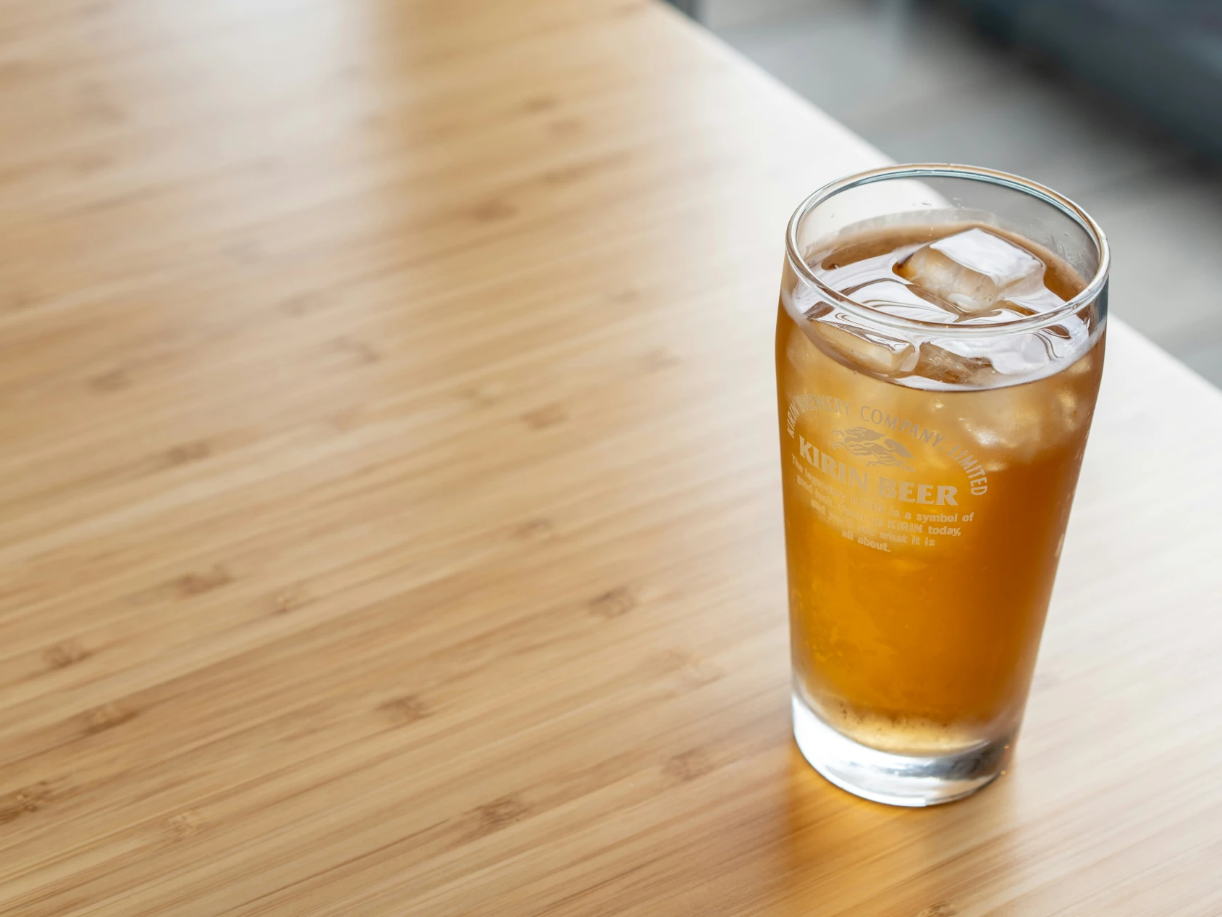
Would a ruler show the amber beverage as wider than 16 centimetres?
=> no
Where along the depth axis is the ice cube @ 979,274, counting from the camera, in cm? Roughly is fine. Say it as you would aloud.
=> sixty-one centimetres
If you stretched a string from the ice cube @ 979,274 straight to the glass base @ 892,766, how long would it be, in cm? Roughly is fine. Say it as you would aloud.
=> twelve centimetres
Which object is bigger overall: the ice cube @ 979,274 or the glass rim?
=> the glass rim
